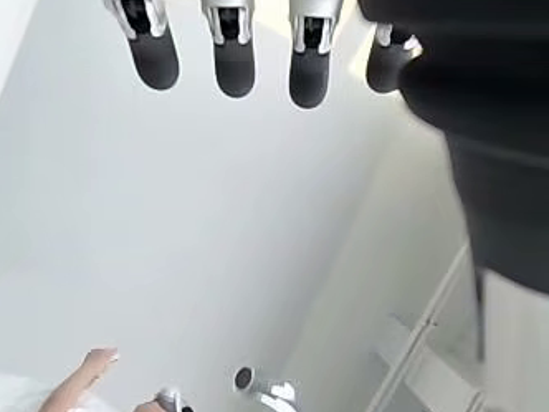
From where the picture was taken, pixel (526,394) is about 9 cm away.
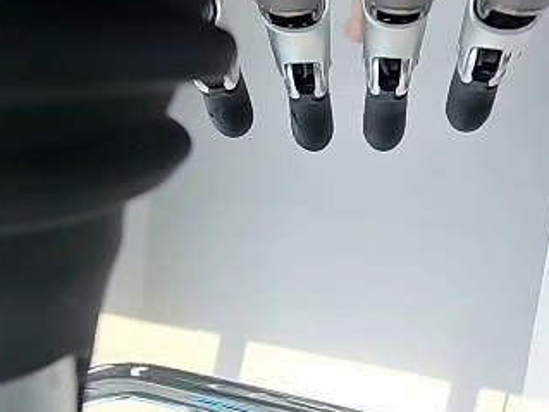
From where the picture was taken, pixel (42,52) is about 5 cm away.
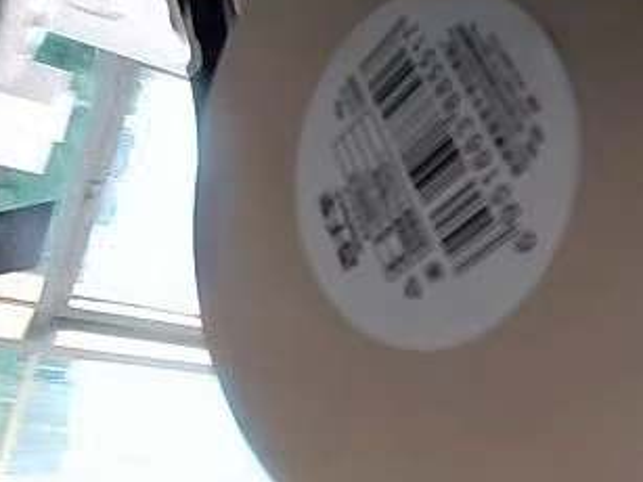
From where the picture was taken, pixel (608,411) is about 7 cm away.
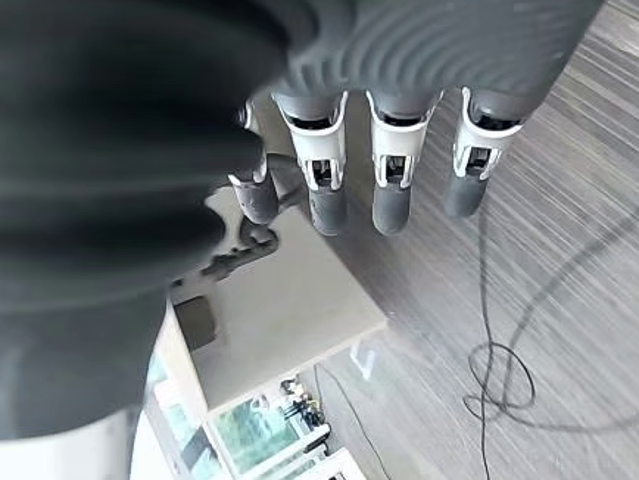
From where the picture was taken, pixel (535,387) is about 99 cm away.
